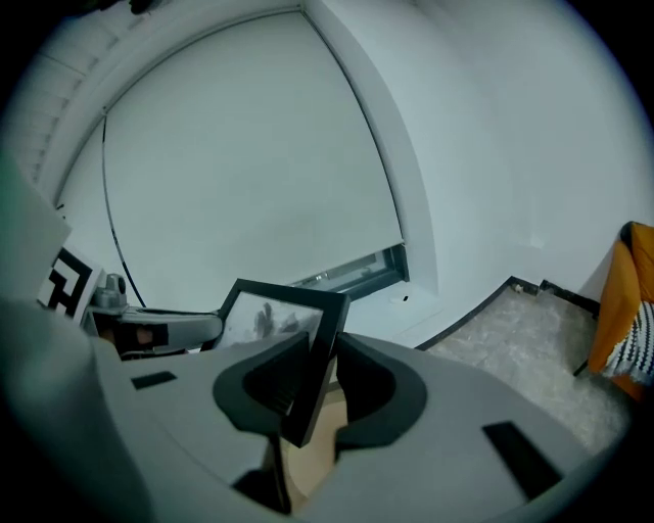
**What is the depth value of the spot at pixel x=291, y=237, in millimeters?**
Its depth is about 693 millimeters.

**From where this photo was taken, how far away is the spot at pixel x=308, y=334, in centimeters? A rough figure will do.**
10 centimeters from the camera.

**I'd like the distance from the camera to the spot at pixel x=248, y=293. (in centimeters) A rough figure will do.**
Close to 15 centimeters.

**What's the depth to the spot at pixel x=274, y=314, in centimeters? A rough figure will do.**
I'd estimate 13 centimeters.

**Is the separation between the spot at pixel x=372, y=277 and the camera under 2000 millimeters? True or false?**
true

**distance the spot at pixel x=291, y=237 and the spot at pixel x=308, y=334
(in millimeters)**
Best guess: 627 millimeters.

